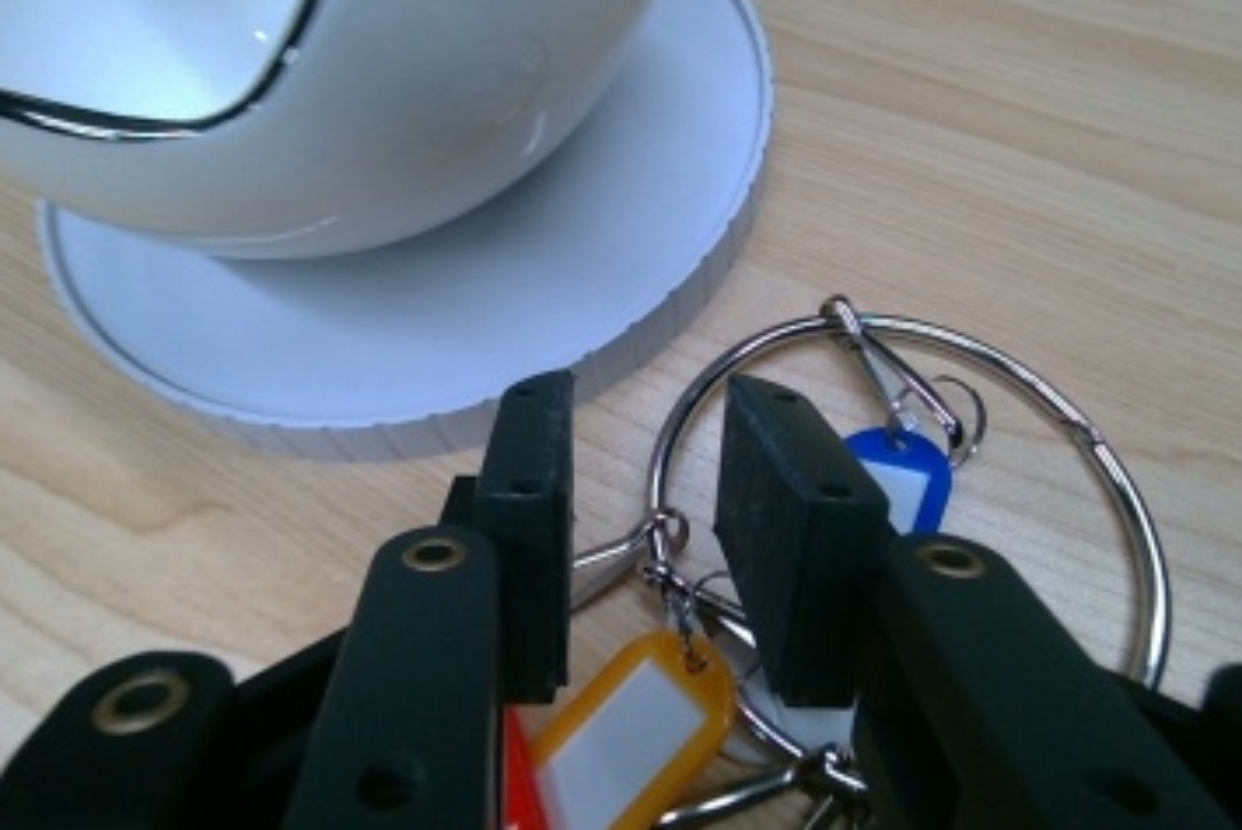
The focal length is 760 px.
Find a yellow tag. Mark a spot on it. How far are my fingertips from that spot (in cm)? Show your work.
Where the fingertips would meet: at (645, 471), depth: about 11.2 cm
Yellow tag: at (627, 747), depth: about 11.1 cm
Ahead = object depth - fingertip depth = 11.1 - 11.2 = -0.1 cm
Right of the fingertips: about -0.3 cm
Down from the fingertips: about 4.0 cm
Total distance = sqrt(ahead^2 + right^2 + down^2) = sqrt((-0.1)^2 + (-0.3)^2 + 4.0^2) = 4.0 cm
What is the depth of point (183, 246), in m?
0.127
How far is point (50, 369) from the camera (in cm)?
16.8
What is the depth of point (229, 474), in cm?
15.3
